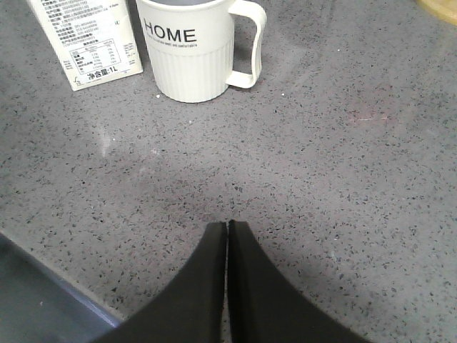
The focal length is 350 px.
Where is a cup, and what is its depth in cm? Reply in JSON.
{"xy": [189, 38], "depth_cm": 27.6}
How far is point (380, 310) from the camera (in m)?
0.224
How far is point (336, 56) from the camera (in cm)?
37.7
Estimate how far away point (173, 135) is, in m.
0.309
